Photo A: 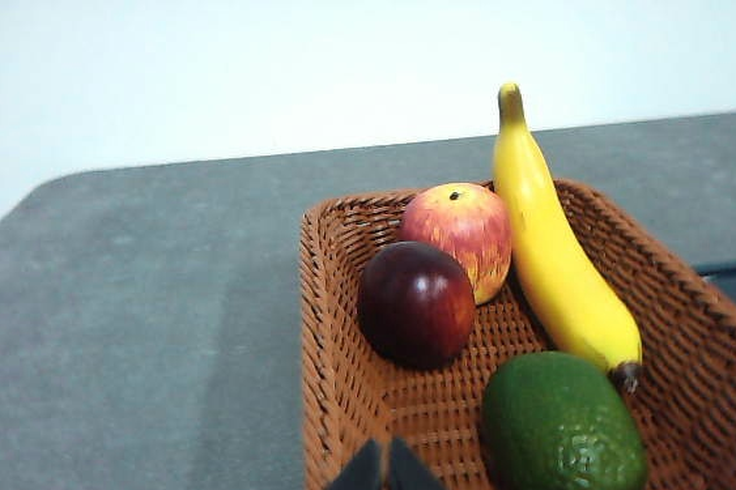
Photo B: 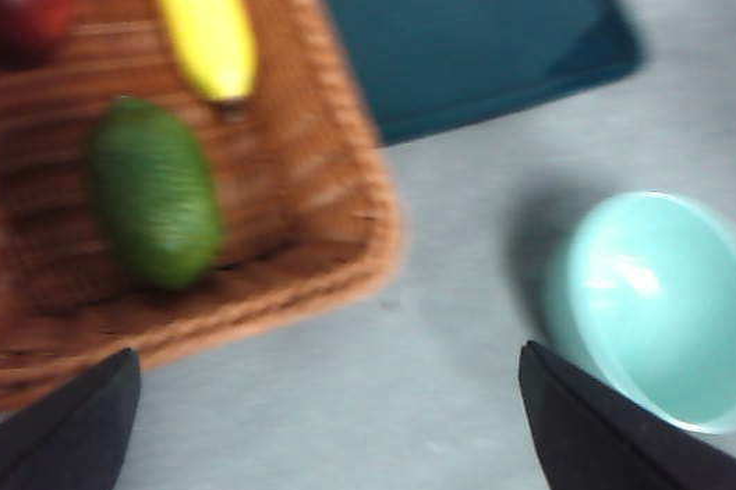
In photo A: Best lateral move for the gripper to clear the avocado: left.
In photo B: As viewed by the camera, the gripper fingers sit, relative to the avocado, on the right.
